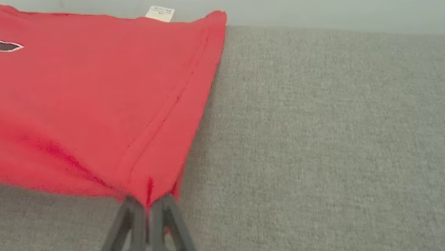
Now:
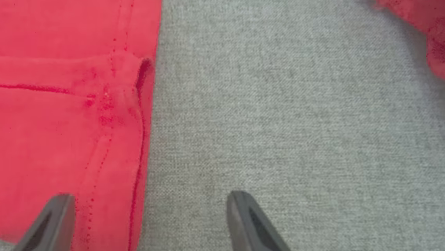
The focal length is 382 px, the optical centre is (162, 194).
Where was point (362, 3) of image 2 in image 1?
out of view
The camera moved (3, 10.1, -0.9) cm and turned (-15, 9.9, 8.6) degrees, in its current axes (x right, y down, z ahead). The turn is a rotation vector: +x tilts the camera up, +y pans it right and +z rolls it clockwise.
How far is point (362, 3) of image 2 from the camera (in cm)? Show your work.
Same point in image 1: out of view, so can't triangulate
Estimated depth: about 16.8 cm
